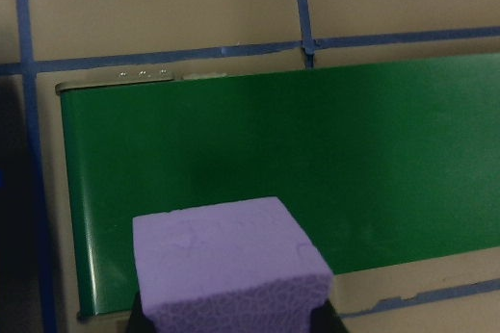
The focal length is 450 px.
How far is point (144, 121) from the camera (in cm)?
30.2
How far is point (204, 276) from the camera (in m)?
0.139
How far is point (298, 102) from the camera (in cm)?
31.6
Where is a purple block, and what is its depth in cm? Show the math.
Pixel: (233, 276)
Endpoints: (145, 311), (330, 286)
Size in the image = sqrt((330 - 145)**2 + (311 - 286)**2) = 187 px
Physical size ~ 5.7 cm
Depth = focal length * physical size / size in the image = 450 * 5.7 / 187 = 13.7 cm
